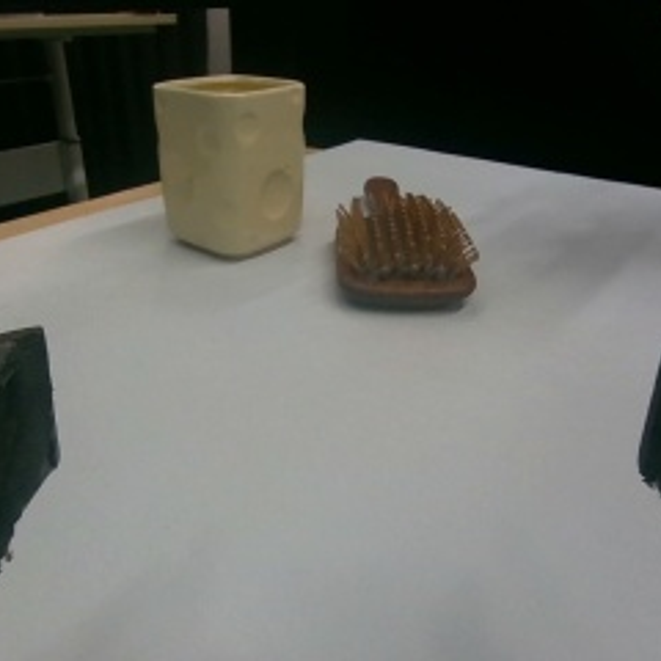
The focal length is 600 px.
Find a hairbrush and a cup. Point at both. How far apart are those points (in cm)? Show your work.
Hairbrush: at (406, 254), depth ≈ 34.9 cm
Cup: at (229, 117), depth ≈ 36.3 cm
Difference in the image plane ≈ 13.5 cm
Depth difference = 36.3 − 34.9 = 1.4 cm
Total distance = √(difference in the image plane² + depth difference²) = √(13.5² + 1.4²) = 13.6 cm
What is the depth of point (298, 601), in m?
0.18
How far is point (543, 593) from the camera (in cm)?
18.2
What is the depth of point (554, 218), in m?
0.50
